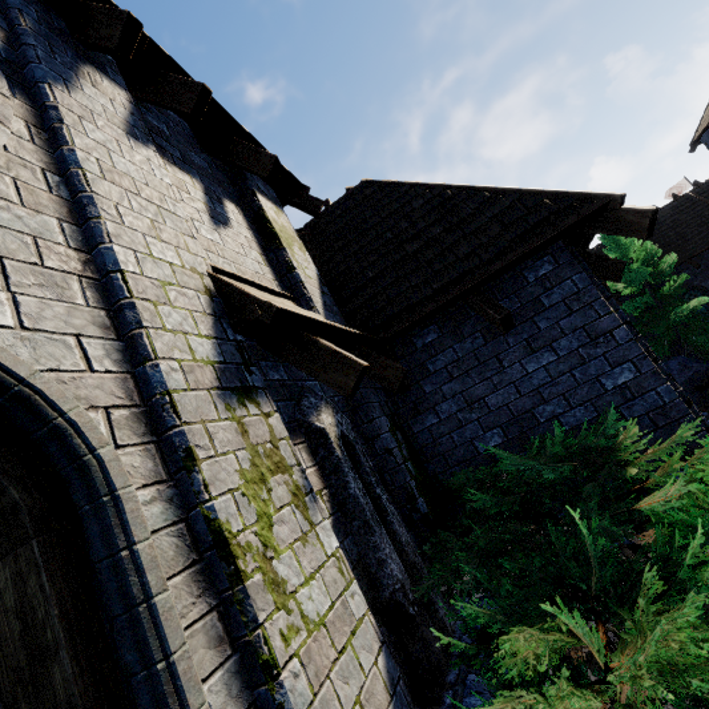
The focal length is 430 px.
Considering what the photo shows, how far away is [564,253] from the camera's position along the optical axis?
5248 millimetres

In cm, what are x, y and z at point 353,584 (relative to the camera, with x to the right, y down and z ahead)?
(-2, 137, 261)

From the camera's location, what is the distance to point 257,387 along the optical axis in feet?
9.28

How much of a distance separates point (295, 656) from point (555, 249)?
16.4ft

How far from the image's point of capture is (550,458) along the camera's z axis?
13.0 ft

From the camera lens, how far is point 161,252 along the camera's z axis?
105 inches

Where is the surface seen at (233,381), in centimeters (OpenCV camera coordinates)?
(-76, 16, 261)

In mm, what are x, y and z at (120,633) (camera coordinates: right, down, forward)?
(-779, 922, 1406)

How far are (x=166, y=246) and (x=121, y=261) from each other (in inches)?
21.4

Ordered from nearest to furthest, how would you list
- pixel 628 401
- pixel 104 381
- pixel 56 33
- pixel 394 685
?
pixel 104 381, pixel 394 685, pixel 56 33, pixel 628 401

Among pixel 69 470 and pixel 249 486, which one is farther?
pixel 249 486

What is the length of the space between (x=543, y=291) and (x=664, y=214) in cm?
2495

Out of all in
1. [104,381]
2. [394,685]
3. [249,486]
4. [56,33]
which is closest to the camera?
[104,381]

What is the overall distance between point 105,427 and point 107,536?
0.48 metres

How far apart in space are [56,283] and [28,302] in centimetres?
21

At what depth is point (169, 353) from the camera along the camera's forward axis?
2.21m

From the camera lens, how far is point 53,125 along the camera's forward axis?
2.42 meters

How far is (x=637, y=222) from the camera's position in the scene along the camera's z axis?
4.46m

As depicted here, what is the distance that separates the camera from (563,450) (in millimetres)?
4061

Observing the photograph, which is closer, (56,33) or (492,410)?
(56,33)

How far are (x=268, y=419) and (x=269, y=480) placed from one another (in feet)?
1.47

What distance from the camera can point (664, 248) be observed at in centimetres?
2320
